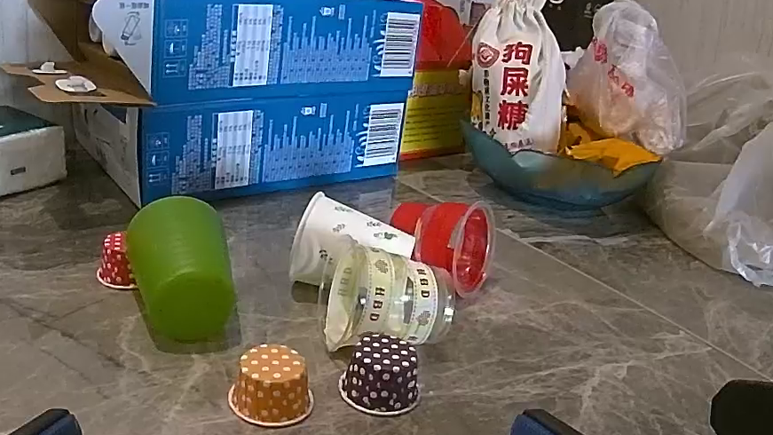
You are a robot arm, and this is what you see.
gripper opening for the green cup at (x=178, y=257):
2.5in
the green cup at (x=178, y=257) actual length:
4.0in
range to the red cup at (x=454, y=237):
18.6in
